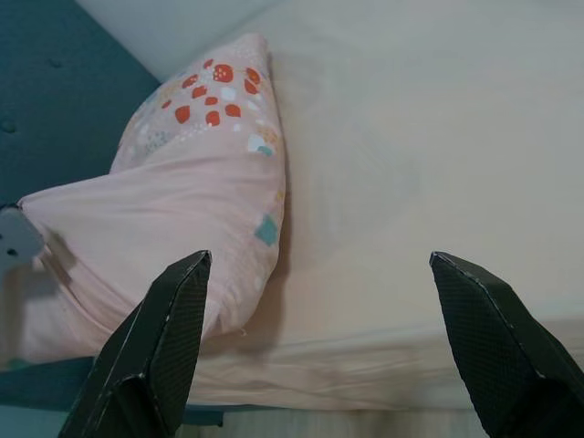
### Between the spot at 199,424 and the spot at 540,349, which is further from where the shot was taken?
the spot at 199,424

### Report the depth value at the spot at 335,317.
40.3 centimetres

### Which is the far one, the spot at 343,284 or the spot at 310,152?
the spot at 310,152

